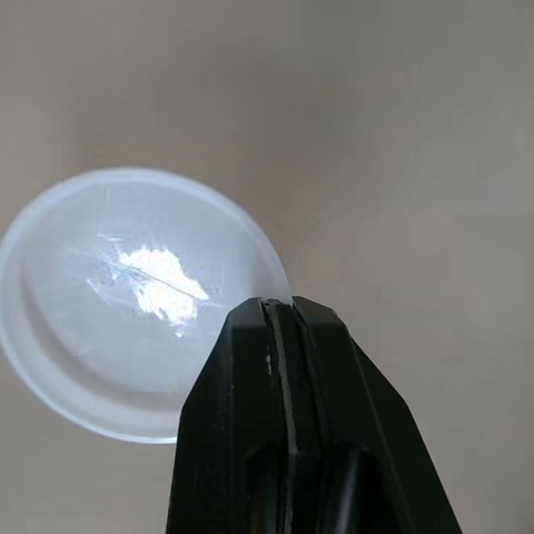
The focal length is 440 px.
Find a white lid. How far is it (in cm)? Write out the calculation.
Location: (121, 269)
Edges: (40, 396), (211, 189)
Size in pixels = sqrt((211 - 40)^2 + (396 - 189)^2) = 268 px
Actual size: about 6.6 cm
Depth = focal length * actual size / size in pixels = 440 * 6.6 / 268 = 10.8 cm
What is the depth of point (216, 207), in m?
0.101
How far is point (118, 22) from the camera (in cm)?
10.1
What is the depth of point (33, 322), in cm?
10.4
